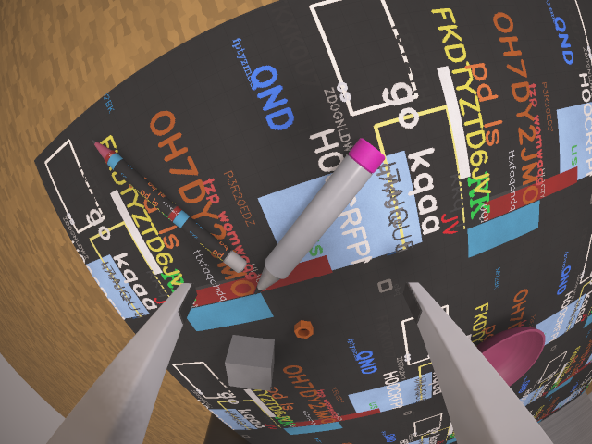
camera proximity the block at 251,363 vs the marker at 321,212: the marker
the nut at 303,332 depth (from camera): 20.2 centimetres
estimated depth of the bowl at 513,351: 21.5 centimetres
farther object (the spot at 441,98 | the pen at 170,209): the pen at 170,209
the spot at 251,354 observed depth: 19.3 centimetres
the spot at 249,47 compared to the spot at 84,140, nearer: the spot at 249,47
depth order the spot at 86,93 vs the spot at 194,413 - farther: the spot at 194,413
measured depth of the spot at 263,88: 13.6 centimetres
